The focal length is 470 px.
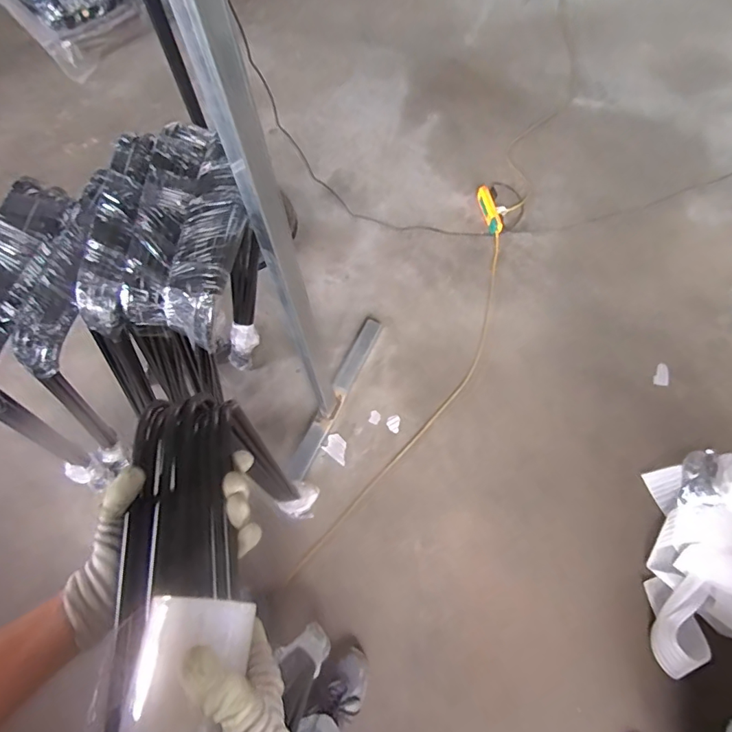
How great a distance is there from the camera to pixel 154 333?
27.04 inches

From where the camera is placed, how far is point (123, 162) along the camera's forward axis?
0.717 meters

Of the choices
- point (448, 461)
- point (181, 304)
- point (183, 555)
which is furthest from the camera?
point (448, 461)

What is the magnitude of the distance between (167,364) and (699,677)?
54.69 inches

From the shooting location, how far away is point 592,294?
1.541 metres

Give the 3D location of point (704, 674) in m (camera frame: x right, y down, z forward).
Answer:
(0.808, 0.738, 1.130)

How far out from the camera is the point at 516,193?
1712 mm

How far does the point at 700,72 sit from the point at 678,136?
0.348 metres

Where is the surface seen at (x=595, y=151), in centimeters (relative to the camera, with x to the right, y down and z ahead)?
(85.5, -79.8, 175.8)

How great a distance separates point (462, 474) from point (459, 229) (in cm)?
86.9

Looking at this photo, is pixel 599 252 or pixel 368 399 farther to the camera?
pixel 599 252

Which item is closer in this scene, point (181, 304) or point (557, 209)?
point (181, 304)

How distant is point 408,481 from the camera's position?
1.299 meters

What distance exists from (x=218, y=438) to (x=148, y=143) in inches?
21.17

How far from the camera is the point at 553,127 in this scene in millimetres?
1810

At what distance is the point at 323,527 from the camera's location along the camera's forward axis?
4.152 feet

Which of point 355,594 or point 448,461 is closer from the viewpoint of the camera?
point 355,594

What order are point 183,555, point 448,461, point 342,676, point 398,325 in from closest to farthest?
point 183,555 → point 342,676 → point 448,461 → point 398,325

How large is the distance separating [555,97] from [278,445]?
171.1 centimetres

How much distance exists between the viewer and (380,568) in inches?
47.29

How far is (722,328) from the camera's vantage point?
1.429m

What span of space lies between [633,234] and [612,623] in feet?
3.993

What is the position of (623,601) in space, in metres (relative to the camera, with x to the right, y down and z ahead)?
(0.625, 0.571, 1.148)
